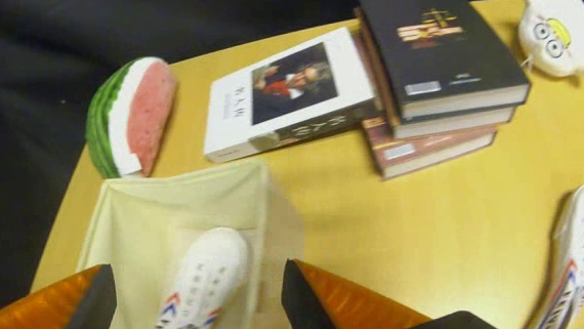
What's the camera depth reading for the wooden table at x=435, y=228? I need it in metres. Answer in JSON.
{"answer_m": 0.387}
What's the camera depth reading for the watermelon-slice toy at x=131, y=117? I need it in metres. Answer in JSON.
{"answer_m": 0.524}
What's the camera depth reading for the white book at x=287, y=94? I need it in metres. Answer in JSON.
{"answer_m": 0.490}
What's the camera depth reading for the spot at pixel x=219, y=205? I need it in metres. Answer in JSON.
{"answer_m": 0.366}
What's the camera depth reading for the spot at pixel x=90, y=18? I need it in metres. Answer in JSON.
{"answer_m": 0.649}
What's the camera depth reading for the spot at pixel x=397, y=295? I need it in metres. Answer in JSON.
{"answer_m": 0.356}
Need depth of the spot at pixel x=21, y=43 from the camera. I need it in metres. Answer in JSON.
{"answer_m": 0.662}
